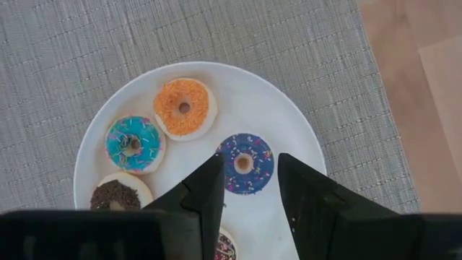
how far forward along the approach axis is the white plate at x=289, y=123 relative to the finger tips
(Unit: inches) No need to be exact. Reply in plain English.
Looking down the gripper's axis, the fingertips are behind the white plate at x=289, y=123 by 3 inches.
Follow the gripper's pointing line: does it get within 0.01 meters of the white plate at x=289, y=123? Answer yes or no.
no
